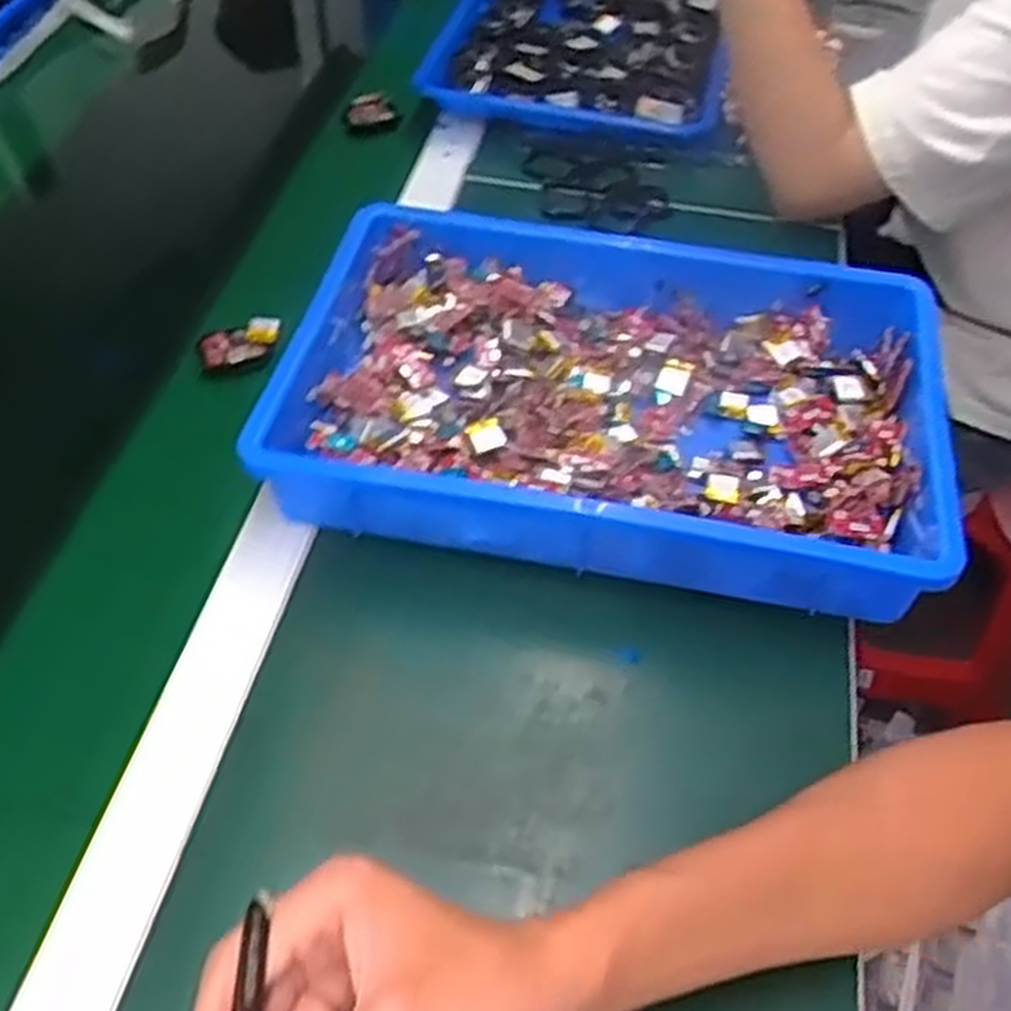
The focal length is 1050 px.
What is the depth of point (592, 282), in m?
0.588
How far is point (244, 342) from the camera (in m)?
0.683
